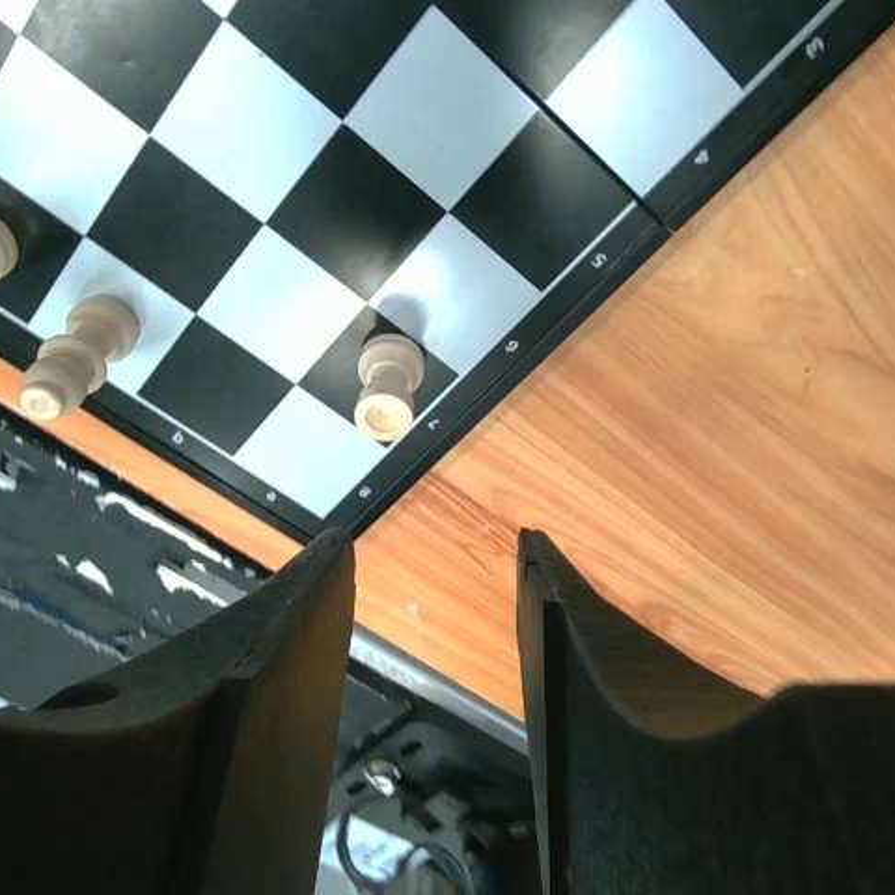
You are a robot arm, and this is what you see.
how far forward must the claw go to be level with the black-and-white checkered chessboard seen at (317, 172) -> 8.7 centimeters
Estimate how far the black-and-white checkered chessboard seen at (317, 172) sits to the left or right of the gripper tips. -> Left 2.9 centimeters
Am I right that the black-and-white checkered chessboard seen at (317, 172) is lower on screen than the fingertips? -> No
